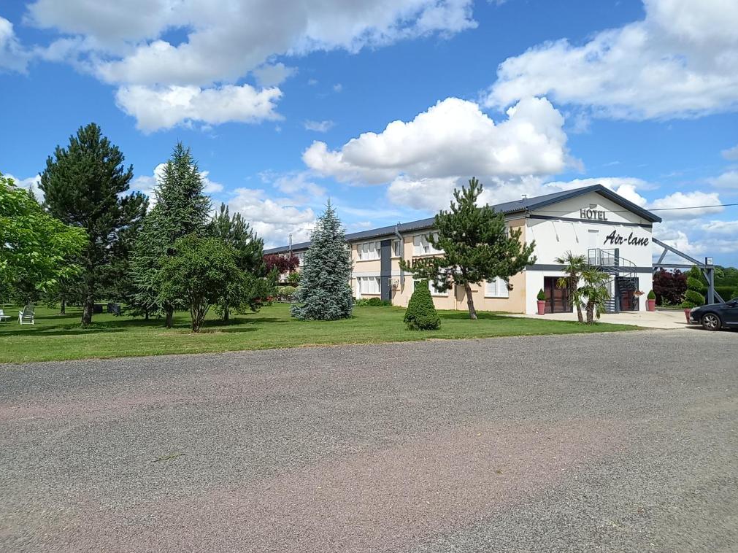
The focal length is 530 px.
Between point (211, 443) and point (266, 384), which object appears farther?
point (266, 384)

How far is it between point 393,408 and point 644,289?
1368 inches

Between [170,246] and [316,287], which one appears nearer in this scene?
[170,246]

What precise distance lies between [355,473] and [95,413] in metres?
3.82

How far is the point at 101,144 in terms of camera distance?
25.0 metres

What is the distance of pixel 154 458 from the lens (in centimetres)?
485

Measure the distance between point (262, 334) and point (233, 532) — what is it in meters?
14.4

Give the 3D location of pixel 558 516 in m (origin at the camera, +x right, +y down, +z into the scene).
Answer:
(1.33, 1.68, 3.72)

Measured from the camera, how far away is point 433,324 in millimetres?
18564

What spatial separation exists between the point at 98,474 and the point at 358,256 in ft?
147

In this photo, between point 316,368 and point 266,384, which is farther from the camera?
point 316,368

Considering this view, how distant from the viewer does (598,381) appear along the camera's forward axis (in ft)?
28.6

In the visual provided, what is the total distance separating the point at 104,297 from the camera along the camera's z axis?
24195 mm

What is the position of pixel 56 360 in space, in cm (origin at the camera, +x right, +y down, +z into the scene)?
(-651, 176, 1103)

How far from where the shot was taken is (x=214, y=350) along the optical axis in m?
12.8

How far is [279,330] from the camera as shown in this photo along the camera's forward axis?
761 inches

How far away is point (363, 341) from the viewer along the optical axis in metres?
14.8

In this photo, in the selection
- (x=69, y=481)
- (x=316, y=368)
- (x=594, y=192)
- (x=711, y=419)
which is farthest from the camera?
(x=594, y=192)

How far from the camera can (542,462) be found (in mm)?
4805

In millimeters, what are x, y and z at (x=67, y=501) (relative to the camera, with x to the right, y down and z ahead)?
(-2239, 1674, 3930)

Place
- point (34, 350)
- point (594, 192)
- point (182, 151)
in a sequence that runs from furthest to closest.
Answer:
point (594, 192)
point (182, 151)
point (34, 350)

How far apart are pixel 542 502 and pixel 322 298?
23843mm

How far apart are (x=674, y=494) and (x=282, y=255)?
162 ft
